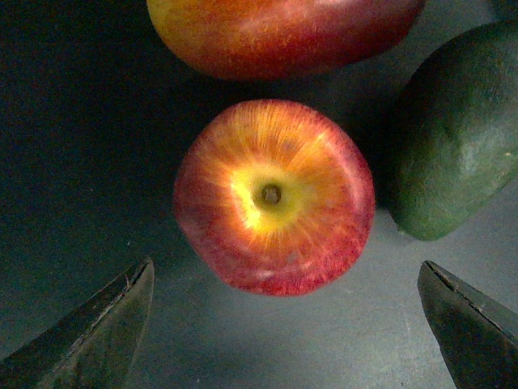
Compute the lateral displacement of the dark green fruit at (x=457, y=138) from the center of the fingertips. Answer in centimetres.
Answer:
6.7 to the right
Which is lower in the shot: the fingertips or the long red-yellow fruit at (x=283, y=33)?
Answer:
the fingertips
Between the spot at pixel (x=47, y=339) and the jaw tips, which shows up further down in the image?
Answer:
the spot at pixel (x=47, y=339)
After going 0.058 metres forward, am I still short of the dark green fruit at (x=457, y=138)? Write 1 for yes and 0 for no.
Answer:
0
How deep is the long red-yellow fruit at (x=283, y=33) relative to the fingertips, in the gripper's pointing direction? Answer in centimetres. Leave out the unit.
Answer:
4.7
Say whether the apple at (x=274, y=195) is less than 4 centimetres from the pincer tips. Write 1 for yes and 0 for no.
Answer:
1
